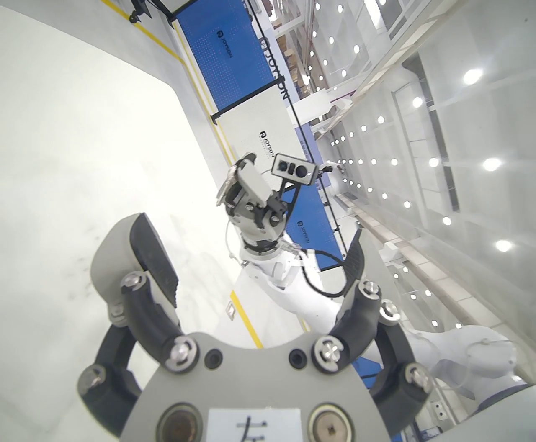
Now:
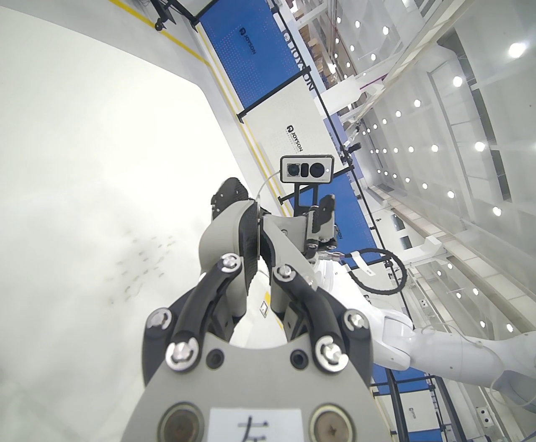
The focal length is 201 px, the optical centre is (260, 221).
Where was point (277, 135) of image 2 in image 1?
[250, 140]
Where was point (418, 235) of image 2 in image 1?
[378, 241]
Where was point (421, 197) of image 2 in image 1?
[381, 206]
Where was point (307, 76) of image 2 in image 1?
[281, 85]
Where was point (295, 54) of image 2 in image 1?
[270, 62]
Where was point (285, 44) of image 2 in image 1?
[261, 51]
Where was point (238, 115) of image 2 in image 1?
[211, 116]
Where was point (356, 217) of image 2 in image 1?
[323, 222]
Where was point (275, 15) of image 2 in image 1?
[253, 22]
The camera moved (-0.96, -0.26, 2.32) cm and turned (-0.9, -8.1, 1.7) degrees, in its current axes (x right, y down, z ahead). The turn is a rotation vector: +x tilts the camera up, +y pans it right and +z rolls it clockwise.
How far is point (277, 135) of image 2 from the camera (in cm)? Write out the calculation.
Match in image 1: (250, 140)
Lens distortion: small
Without the rotation = (250, 140) rotated by (0.9, 8.1, -1.7) degrees = (276, 136)
Shift in x = 276 - 277 = -1 px, too small to triangulate
Estimated depth: about 278.5 cm
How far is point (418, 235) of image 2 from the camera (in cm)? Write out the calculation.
Match in image 1: (378, 241)
Lens distortion: too large to triangulate
Estimated depth: about 688.2 cm
